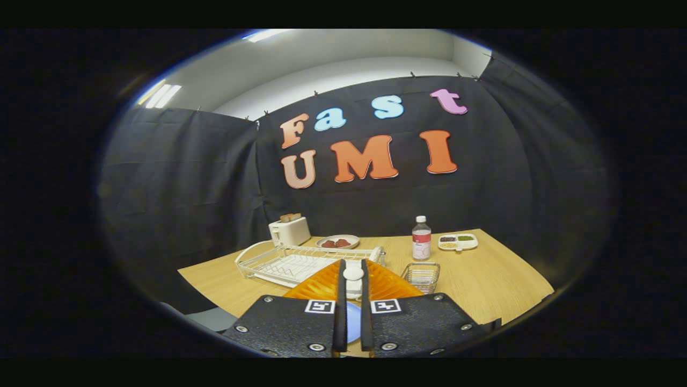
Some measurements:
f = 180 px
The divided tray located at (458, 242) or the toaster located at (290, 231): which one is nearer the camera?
The divided tray.
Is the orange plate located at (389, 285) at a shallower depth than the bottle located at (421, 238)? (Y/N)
Y.
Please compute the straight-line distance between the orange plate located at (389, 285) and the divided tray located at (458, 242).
Roughly 63.1cm.
